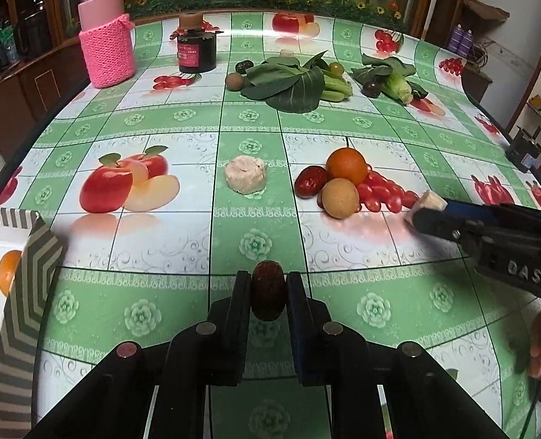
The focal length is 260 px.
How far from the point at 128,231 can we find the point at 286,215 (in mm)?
109

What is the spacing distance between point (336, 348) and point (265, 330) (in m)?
0.067

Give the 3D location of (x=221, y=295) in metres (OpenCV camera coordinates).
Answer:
(-0.027, 0.043, 0.139)

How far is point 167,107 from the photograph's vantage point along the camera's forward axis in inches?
9.95

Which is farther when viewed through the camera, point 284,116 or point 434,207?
point 284,116

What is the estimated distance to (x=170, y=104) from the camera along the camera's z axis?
25.7 cm

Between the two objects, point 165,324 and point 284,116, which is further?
point 284,116

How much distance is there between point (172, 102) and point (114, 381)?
0.284 meters

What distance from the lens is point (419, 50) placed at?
0.406m

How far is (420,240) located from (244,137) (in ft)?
0.567

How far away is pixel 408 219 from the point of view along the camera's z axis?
182 millimetres

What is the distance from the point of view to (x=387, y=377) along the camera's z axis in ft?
0.212

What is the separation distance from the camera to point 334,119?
10.25 inches

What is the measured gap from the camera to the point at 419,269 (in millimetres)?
159

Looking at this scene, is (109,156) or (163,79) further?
(163,79)

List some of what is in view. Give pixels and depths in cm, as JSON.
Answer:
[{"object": "dark jar", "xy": [197, 51], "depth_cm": 29.0}, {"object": "bok choy", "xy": [396, 85], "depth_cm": 30.5}, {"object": "pink knit sleeve", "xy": [107, 41], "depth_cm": 23.5}, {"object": "dark red date", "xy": [268, 295], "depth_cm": 11.1}, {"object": "brown round fruit", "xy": [340, 198], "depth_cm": 16.3}, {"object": "beige round cake", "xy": [246, 174], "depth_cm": 17.4}]

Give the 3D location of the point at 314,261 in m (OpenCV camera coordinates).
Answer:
(0.027, 0.026, 0.157)

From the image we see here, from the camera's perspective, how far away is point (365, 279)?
0.500ft
